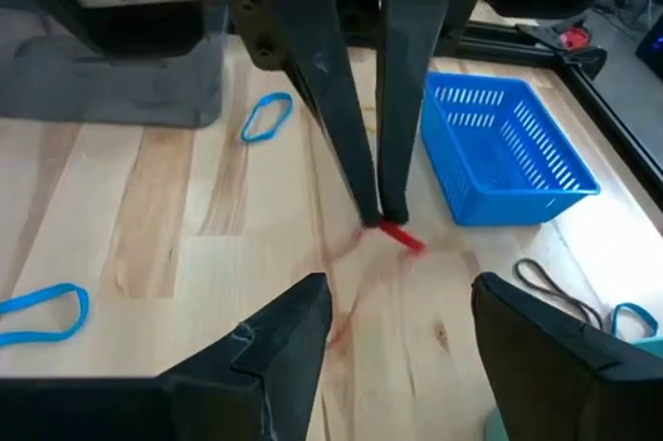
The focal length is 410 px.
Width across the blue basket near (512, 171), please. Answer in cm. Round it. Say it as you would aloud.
twelve centimetres

